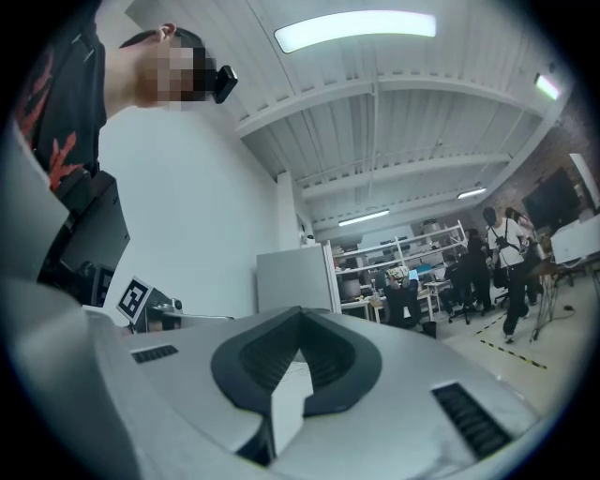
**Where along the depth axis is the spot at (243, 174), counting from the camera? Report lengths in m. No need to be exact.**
Its depth is about 1.29 meters.

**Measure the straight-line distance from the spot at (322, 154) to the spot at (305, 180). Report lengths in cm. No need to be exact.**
My estimate is 58 centimeters.

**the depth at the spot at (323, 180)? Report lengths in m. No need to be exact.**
2.41 meters.

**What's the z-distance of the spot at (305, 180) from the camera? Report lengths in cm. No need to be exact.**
Roughly 235 centimeters.

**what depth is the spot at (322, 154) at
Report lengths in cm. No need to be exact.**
Its depth is about 187 centimeters.

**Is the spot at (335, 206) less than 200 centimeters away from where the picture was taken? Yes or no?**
No

